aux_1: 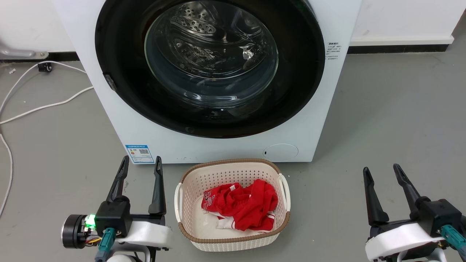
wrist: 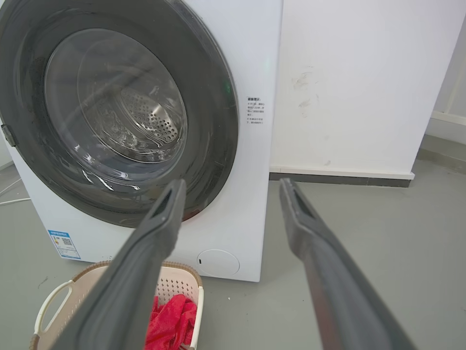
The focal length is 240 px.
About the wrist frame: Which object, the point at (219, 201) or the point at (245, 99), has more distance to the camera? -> The point at (219, 201)
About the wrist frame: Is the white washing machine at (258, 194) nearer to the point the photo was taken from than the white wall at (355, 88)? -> Yep
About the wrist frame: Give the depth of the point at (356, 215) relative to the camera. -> ~94.8 centimeters
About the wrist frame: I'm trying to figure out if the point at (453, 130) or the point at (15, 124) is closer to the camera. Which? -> The point at (15, 124)
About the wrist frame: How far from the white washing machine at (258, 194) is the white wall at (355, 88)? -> ~70.7 centimeters
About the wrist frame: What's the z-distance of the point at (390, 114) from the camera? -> ~96.3 centimeters
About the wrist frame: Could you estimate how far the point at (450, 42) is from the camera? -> ~81.6 centimeters
